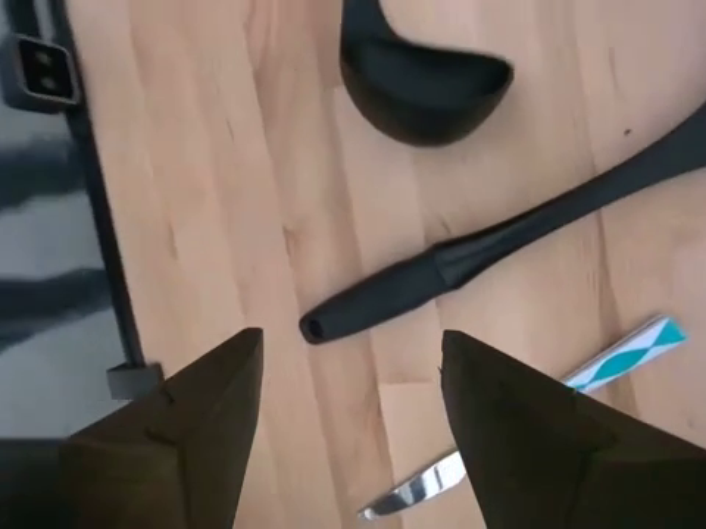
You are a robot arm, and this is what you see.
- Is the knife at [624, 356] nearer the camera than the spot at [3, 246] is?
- yes
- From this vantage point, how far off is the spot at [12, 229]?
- 39.0 cm
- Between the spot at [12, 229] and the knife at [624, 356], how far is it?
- 46.2 cm
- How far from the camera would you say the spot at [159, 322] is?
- 36.8 cm
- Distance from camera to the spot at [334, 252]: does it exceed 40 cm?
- no
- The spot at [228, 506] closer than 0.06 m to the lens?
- no
